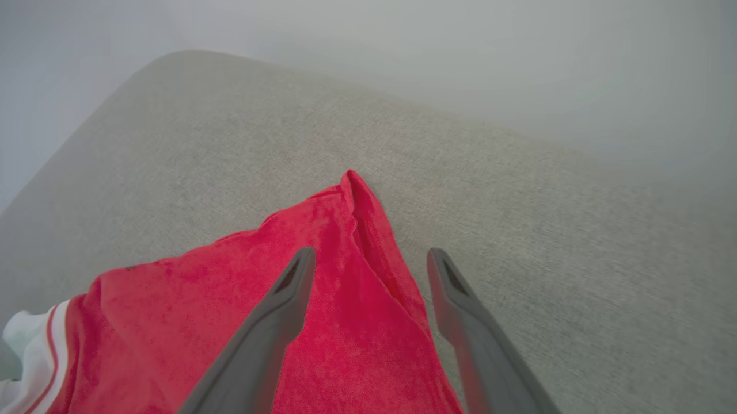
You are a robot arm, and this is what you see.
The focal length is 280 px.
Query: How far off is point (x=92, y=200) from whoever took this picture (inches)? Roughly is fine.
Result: Around 12 in.
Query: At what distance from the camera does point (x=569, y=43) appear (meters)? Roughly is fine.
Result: Around 0.29 m.
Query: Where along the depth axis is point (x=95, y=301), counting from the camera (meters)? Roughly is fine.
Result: Around 0.22 m.
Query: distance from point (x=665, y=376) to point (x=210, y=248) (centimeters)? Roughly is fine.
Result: Around 30 cm.
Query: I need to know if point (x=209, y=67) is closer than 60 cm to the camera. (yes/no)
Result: Yes.
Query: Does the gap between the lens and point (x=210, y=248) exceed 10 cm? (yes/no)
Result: Yes.
